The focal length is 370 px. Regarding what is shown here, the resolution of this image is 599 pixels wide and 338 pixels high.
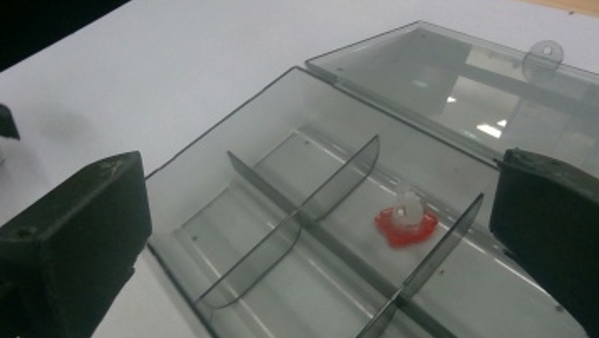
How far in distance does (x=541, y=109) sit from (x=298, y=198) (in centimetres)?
15.2

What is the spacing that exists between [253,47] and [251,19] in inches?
1.95

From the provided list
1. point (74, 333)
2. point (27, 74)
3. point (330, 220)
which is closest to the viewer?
point (74, 333)

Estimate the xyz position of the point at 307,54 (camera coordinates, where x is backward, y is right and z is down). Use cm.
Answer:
(-29.3, 0.6, -9.2)

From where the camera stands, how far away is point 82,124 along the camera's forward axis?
0.294 m

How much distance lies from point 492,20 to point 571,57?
6.3cm

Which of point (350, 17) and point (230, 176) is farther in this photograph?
point (350, 17)

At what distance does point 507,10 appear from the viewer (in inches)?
10.90

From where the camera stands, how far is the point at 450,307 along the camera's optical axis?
157 millimetres

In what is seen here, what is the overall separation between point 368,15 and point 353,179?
7.04 inches

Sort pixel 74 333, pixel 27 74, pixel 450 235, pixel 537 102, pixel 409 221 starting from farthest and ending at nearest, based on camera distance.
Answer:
pixel 27 74 > pixel 537 102 > pixel 409 221 > pixel 450 235 > pixel 74 333

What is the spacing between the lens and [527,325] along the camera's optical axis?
0.148 metres

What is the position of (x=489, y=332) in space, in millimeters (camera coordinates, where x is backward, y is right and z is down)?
(-149, 77, 67)

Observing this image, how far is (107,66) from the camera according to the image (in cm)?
34.4

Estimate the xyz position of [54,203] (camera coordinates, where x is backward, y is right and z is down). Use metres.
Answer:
(-0.064, -0.044, 0.006)

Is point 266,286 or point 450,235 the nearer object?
point 450,235

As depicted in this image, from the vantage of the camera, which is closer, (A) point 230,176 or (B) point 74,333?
(B) point 74,333

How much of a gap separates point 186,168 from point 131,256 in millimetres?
118

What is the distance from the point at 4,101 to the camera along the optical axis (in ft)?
1.118

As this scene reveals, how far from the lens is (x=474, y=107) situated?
225 mm

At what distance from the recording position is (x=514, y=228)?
8.3cm

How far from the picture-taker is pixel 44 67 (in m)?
0.366
